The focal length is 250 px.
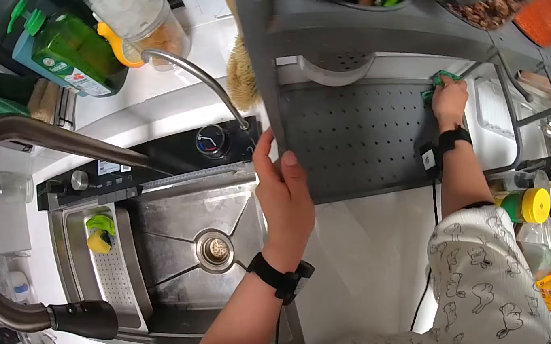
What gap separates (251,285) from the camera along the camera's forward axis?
272 mm

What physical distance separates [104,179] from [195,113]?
0.239 metres

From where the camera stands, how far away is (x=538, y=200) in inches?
7.68

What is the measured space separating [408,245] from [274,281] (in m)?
0.299

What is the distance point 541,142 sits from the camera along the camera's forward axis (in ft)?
1.313

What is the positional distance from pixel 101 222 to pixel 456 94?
90.2cm

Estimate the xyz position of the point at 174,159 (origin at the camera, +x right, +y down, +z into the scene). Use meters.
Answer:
(-0.543, -0.068, 1.256)

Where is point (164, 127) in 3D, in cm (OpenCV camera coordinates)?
(-22.7, -8.9, 46.2)

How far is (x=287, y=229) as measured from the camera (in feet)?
0.868

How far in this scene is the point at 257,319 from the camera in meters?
0.260

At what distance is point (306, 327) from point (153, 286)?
499mm

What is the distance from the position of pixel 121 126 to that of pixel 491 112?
0.866m

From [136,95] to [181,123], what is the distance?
10.8cm

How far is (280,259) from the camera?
27.1 centimetres

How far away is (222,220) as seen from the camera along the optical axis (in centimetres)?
64.2

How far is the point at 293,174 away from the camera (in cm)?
26.2

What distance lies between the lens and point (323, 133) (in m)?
0.431

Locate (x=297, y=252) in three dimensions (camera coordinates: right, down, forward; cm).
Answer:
(2.5, 9.4, 27.8)
